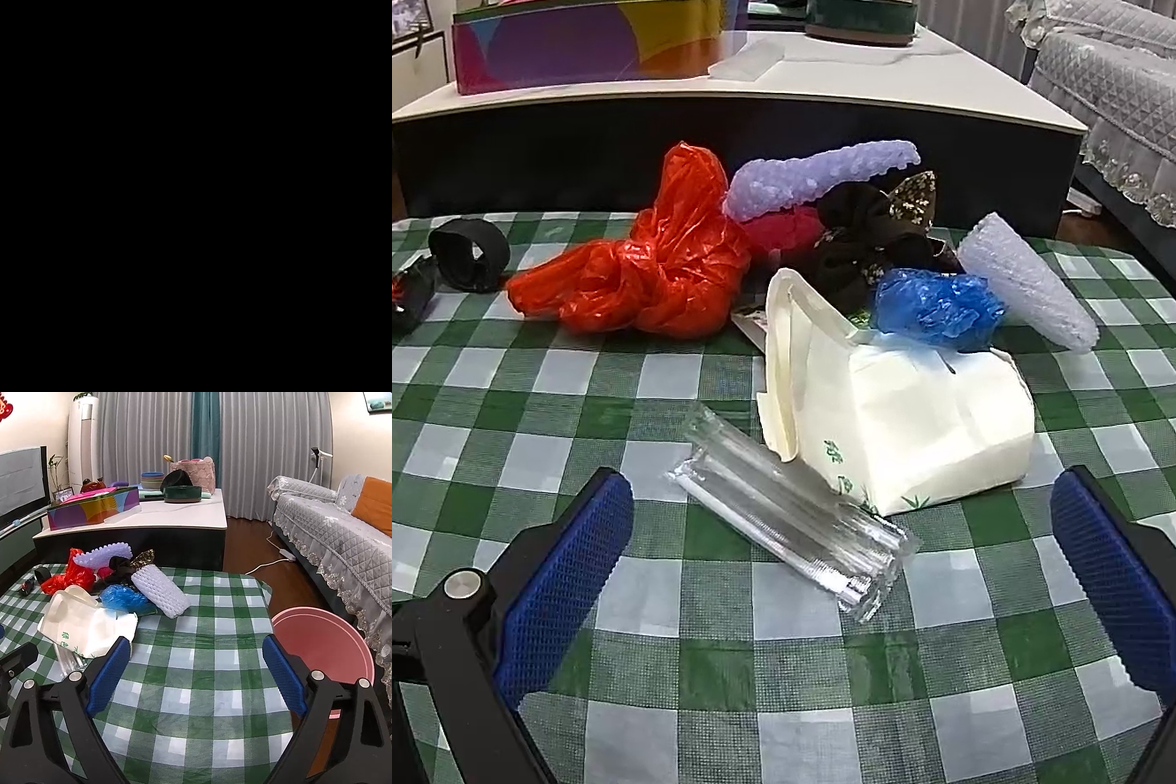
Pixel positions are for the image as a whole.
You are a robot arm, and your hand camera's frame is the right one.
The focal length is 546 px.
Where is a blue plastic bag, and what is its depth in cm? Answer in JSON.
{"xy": [939, 309], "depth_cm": 24.0}
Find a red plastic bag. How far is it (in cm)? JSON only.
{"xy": [652, 265], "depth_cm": 25.7}
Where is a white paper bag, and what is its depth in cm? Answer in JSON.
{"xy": [908, 416], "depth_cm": 23.5}
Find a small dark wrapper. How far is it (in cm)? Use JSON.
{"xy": [399, 297], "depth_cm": 25.5}
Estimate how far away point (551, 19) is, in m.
0.327
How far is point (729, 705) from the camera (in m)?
0.141
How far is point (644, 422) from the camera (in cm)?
23.6
